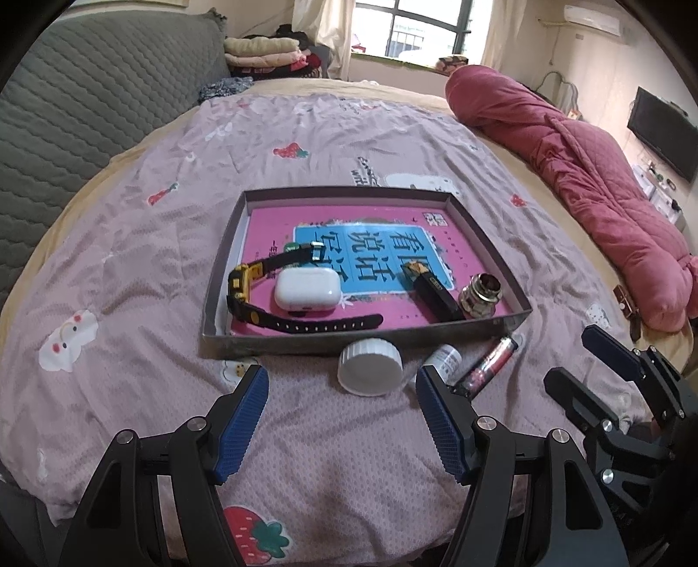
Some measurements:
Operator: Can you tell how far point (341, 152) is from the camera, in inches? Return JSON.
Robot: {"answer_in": 19.1}
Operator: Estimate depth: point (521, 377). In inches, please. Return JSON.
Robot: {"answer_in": 8.7}
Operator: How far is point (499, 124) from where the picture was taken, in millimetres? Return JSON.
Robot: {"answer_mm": 754}
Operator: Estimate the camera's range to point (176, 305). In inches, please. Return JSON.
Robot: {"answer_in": 9.2}
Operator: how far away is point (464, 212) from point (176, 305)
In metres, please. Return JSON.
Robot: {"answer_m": 0.375}
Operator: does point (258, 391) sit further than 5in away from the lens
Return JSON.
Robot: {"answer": false}
